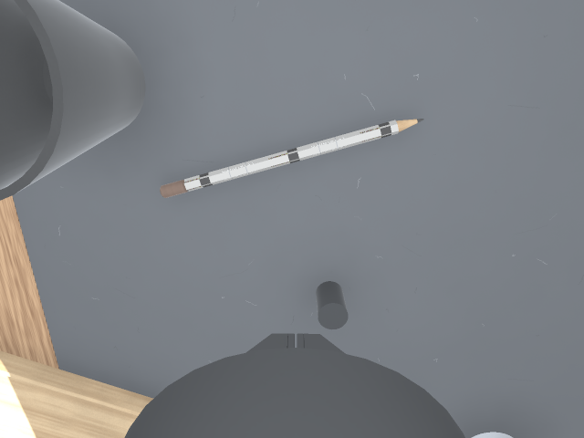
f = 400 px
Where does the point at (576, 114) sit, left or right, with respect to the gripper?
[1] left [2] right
2
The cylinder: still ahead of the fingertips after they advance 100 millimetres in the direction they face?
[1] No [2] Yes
1
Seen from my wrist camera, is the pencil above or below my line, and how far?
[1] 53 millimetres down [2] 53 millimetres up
2
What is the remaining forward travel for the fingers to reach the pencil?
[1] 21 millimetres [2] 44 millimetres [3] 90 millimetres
3
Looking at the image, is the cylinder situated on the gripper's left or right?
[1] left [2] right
2
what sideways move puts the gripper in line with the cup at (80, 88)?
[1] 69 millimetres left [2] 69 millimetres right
1
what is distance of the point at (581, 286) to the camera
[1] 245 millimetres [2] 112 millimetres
1
